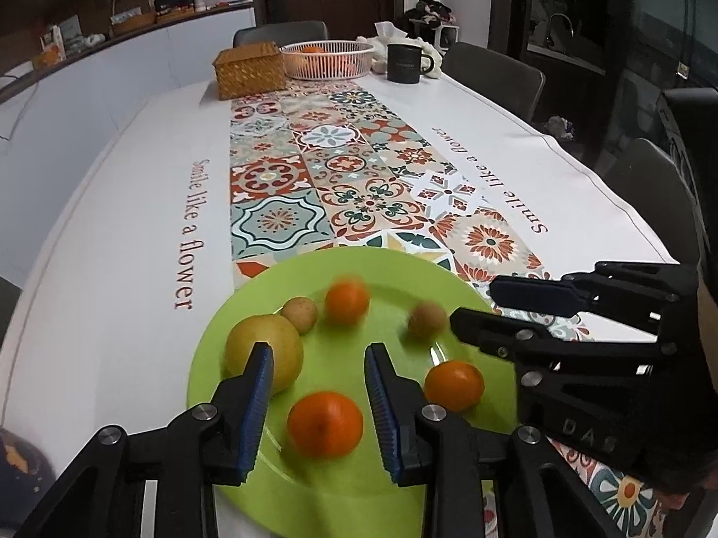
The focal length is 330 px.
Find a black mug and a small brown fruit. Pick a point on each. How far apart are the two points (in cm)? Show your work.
Black mug: pixel (404, 63), depth ≈ 63.3 cm
Small brown fruit: pixel (299, 313), depth ≈ 21.5 cm
Difference across the image ≈ 55.6 cm
Depth difference = 63.3 - 21.5 = 41.8 cm
Total distance = sqrt(difference across the image^2 + depth difference^2) = sqrt(55.6^2 + 41.8^2) = 69.6 cm
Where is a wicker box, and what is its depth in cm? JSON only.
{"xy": [248, 69], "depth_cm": 60.1}
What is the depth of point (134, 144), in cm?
53.1
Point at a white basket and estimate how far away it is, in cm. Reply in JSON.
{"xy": [327, 60], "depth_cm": 64.3}
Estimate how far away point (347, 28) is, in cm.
176.0
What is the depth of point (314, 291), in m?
0.24
